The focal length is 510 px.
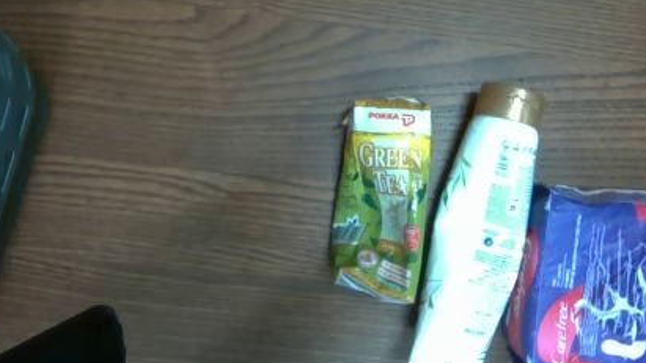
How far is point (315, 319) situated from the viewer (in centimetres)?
38.1

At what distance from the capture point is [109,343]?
0.098m

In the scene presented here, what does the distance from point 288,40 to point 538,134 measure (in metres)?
0.198

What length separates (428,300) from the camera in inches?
13.55

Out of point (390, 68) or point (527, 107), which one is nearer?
point (527, 107)

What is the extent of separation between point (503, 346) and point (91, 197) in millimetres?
322

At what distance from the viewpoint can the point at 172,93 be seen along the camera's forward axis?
1.280 ft

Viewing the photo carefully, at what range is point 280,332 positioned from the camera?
382 millimetres

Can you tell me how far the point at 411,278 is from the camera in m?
0.326

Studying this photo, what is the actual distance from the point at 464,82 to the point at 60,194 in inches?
12.16

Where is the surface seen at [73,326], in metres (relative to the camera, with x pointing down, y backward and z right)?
(0.023, -0.089, -0.040)

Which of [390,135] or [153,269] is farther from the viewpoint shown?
[153,269]

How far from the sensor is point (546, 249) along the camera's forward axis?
1.058 ft

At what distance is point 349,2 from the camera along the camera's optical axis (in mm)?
389

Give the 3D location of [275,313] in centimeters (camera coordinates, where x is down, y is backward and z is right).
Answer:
(9.5, -38.2, -3.3)

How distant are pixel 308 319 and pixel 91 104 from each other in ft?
0.733

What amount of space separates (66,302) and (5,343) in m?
0.048

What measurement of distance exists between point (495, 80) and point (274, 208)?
196 mm

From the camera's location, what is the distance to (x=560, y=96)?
38.2 centimetres

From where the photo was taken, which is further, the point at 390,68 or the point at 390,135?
the point at 390,68

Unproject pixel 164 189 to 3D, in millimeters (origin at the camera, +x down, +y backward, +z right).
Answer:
(5, -388, -114)
